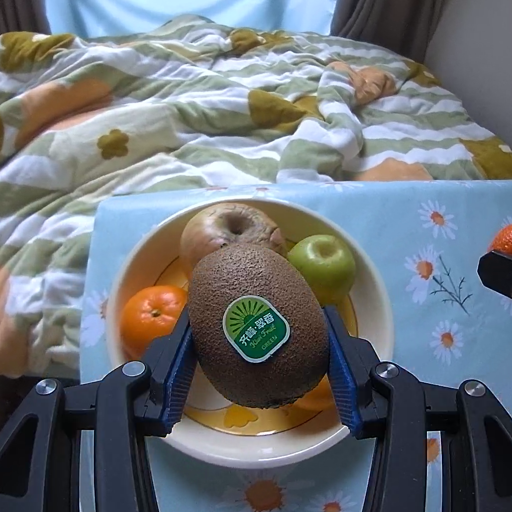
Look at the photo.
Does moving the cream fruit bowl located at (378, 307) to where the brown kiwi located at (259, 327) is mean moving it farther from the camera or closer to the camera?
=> Closer.
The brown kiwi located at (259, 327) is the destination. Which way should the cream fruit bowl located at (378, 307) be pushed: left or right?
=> Left.
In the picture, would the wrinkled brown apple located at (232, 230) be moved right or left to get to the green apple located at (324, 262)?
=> Right.
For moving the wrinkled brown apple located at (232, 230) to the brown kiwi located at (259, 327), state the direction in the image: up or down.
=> Down.
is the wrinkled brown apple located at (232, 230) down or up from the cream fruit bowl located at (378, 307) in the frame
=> Up.
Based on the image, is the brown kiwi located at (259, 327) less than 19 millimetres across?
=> No.
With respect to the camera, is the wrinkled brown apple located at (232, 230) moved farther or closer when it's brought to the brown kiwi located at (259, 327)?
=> Closer.
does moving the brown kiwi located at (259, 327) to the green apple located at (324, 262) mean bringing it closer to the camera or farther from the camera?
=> Farther.
